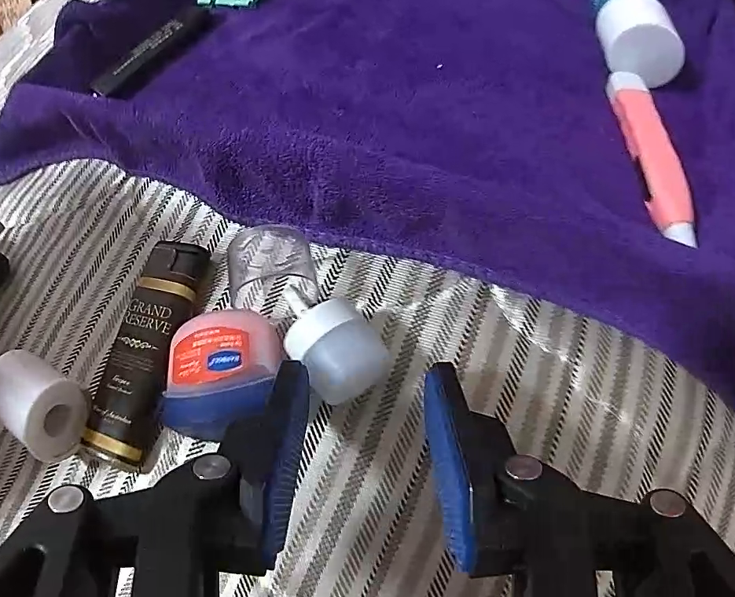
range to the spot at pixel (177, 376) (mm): 127
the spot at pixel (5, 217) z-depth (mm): 193
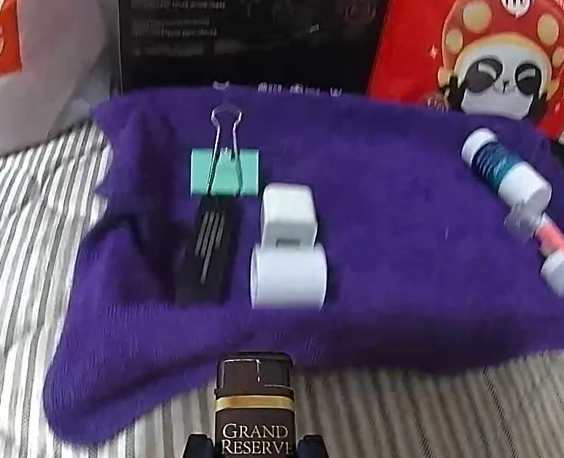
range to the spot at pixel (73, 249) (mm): 233
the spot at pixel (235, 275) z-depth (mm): 224
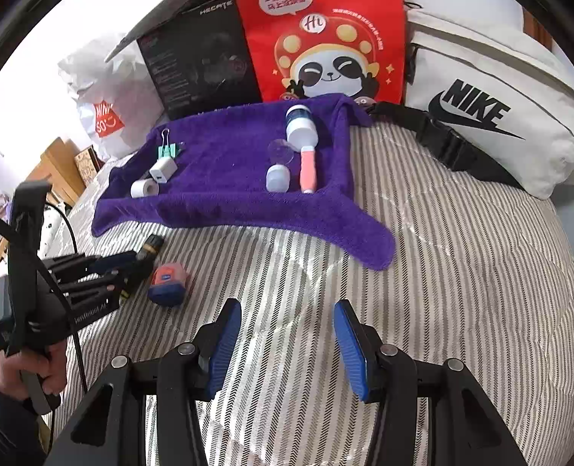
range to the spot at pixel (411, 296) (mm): 151
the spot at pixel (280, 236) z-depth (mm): 204
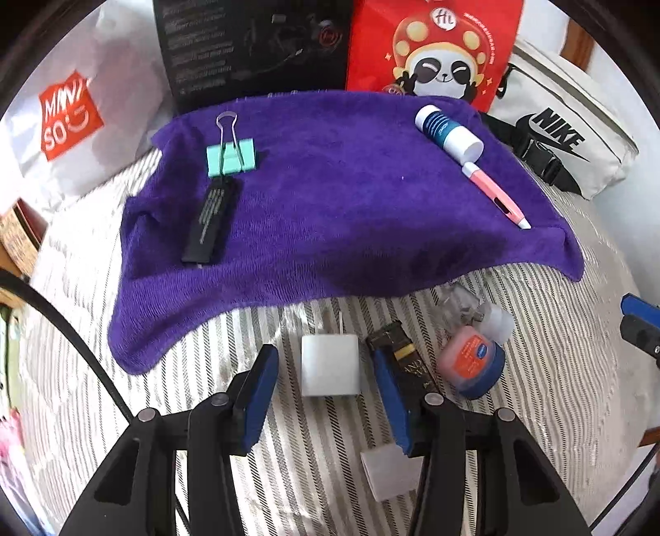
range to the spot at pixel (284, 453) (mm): 109
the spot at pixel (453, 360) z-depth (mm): 117
